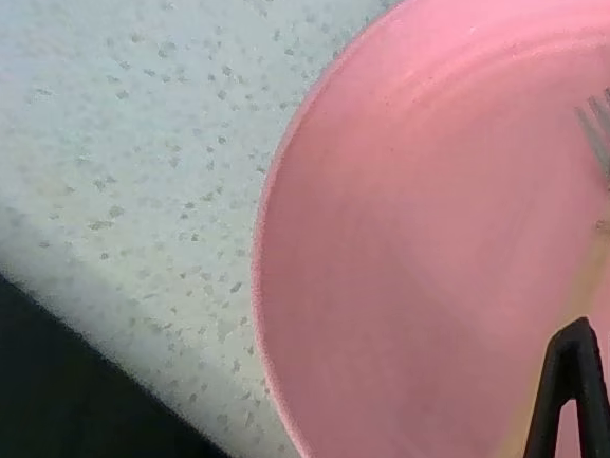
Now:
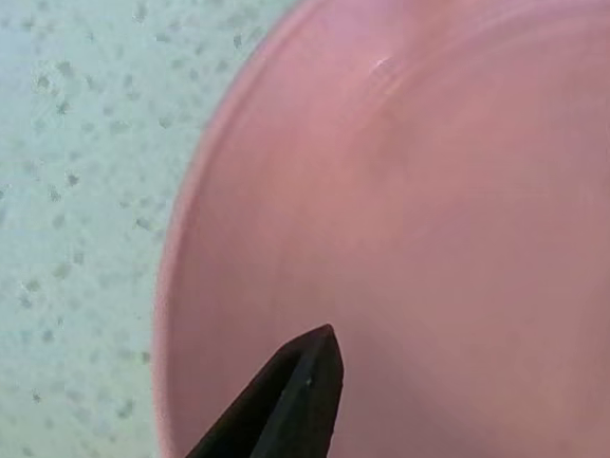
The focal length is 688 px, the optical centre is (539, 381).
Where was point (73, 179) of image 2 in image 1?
[222, 139]
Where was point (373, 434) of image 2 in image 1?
[389, 312]
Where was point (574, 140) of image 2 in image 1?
[552, 124]
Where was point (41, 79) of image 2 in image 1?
[210, 77]
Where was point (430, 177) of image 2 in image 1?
[448, 145]
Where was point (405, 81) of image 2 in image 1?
[437, 81]
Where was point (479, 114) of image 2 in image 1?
[486, 105]
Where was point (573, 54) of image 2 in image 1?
[557, 65]
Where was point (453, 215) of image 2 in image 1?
[461, 171]
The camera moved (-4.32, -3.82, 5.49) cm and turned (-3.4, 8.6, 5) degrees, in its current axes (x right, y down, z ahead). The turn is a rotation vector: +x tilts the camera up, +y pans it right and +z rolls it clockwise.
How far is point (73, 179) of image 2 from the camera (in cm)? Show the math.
Same point in image 1: (222, 139)
Lens distortion: small
Without the rotation = (222, 139) rotated by (3.4, -8.6, -5) degrees = (52, 105)
Disparity in y = 105 - 179 = -74 px
Pixels from centre = 105 - 381 = -276 px
Depth = (focal length * move down - pixels from centre * move ahead) / disparity = (688 * (-3.82) - (-276) * 5.49) / (-74) = (-2628.16 - (-1515.24)) / (-74) = -1112.92 / (-74) = 15.0 cm
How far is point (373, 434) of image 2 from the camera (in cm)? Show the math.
Same point in image 1: (389, 312)
Lens distortion: small
Without the rotation = (389, 312) rotated by (3.4, -8.6, -5) degrees = (267, 285)
Disparity in y = 285 - 434 = -149 px
Pixels from centre = 285 - 381 = -96 px
Depth = (focal length * move down - pixels from centre * move ahead) / disparity = (688 * (-3.82) - (-96) * 5.49) / (-149) = (-2628.16 - (-527.04)) / (-149) = -2101.12 / (-149) = 14.1 cm
